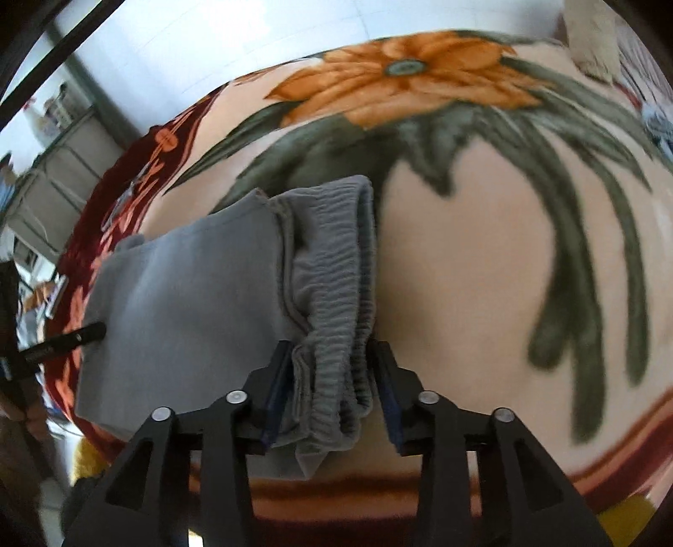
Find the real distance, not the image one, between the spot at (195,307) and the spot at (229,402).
88mm

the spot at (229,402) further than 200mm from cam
no

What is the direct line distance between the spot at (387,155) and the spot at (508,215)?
99mm

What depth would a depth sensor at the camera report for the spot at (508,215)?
123mm

